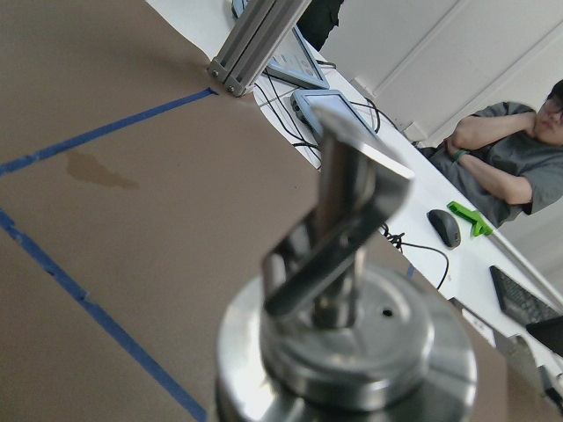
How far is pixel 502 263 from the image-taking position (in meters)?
1.118

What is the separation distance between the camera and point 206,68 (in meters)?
0.614

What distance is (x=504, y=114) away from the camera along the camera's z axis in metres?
1.552

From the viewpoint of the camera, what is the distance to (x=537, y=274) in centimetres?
120.8

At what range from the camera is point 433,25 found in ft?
6.903

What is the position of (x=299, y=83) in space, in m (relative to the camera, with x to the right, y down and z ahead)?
(0.041, -0.307, 0.991)

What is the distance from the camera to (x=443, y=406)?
138 mm

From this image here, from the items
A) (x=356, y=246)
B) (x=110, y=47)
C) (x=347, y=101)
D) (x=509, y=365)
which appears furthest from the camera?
(x=347, y=101)

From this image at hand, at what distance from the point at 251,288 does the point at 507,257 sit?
1.191 meters

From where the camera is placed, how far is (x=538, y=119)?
4.778 feet

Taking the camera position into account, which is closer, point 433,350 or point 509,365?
point 433,350

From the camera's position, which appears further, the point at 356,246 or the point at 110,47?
the point at 110,47

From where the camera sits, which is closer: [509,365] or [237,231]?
[237,231]

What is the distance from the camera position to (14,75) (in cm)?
40.2

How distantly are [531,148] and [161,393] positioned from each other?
62.82 inches

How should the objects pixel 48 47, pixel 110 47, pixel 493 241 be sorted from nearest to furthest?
pixel 48 47 < pixel 110 47 < pixel 493 241

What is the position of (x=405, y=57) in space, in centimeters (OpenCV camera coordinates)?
(67.3, -83.6, 223.2)

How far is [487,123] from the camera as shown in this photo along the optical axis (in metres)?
1.509

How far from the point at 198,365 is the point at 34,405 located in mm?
120

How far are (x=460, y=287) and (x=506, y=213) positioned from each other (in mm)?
779

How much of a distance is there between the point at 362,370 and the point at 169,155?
37.9 cm

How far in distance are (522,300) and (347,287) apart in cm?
106.6

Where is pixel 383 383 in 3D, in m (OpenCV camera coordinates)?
(0.034, 0.059, 0.137)
